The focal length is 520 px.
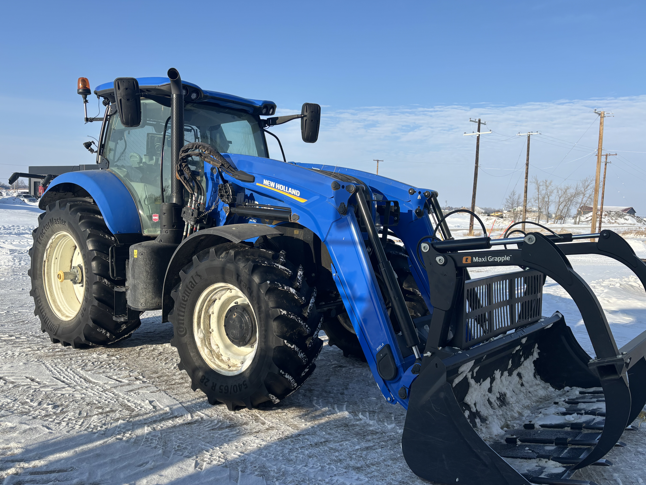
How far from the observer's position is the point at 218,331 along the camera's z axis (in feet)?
13.3

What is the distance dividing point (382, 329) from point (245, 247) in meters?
1.25

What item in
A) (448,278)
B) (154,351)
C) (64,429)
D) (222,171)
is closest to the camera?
(448,278)

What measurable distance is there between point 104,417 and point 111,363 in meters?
1.43

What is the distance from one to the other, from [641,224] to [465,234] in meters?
41.9

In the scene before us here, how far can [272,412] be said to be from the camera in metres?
3.80

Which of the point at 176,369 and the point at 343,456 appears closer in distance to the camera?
the point at 343,456

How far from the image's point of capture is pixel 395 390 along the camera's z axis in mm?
3209

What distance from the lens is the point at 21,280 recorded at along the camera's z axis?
9.68 metres

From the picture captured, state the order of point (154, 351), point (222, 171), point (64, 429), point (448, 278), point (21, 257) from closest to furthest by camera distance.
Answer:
point (448, 278) → point (64, 429) → point (222, 171) → point (154, 351) → point (21, 257)

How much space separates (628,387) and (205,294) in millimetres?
2799

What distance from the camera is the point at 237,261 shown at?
3.70m

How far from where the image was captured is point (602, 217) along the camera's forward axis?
67.4 metres

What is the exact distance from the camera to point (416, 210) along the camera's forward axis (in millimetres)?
4594

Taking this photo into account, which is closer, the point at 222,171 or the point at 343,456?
the point at 343,456

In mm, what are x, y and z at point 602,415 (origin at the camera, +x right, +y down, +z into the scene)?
(1785, 1103, 3328)

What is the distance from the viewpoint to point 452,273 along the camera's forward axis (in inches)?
113

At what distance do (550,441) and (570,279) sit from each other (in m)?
1.07

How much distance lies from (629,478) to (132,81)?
435 centimetres

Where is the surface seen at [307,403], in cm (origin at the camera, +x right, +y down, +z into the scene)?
(-12, 123, 401)

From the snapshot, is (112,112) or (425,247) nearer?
(425,247)

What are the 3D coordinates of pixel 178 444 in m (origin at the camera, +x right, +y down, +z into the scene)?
(-0.90, 1.25, 3.26)

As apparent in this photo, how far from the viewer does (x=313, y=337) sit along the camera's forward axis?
11.7 feet
